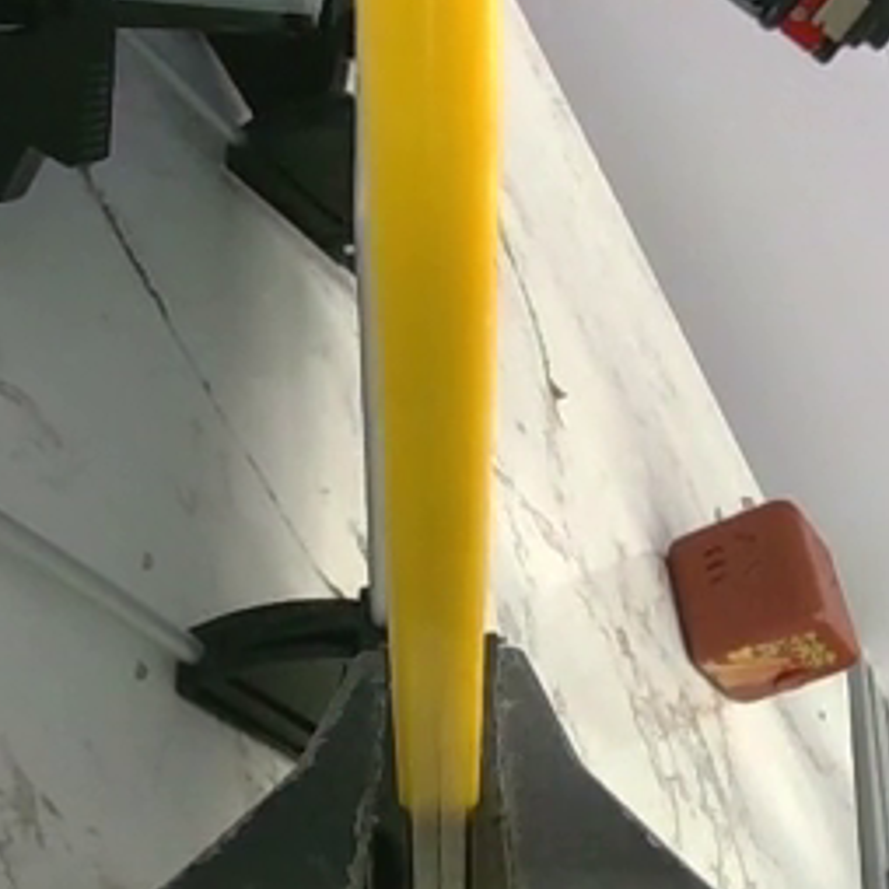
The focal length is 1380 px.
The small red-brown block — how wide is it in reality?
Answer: About 0.061 m, judging by the image.
